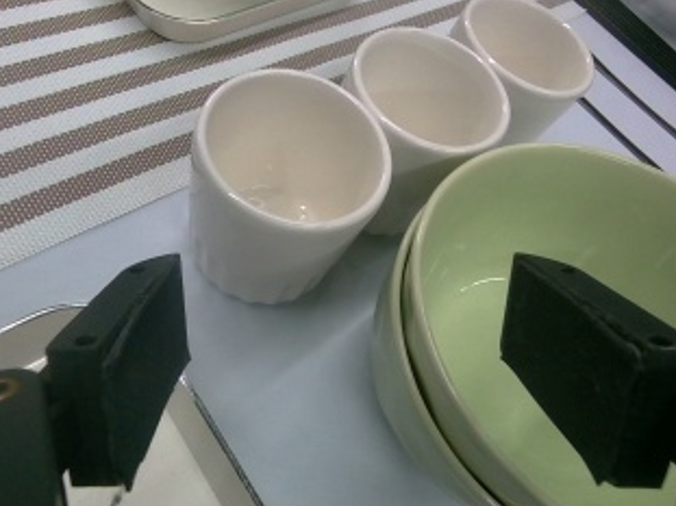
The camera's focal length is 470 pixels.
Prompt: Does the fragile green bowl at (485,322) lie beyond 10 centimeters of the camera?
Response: Yes

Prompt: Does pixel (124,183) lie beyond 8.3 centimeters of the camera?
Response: Yes

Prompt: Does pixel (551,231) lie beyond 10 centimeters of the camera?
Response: Yes

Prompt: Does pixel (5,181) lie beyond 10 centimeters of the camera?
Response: Yes

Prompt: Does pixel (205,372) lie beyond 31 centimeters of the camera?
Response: No

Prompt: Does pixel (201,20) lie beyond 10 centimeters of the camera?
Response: Yes

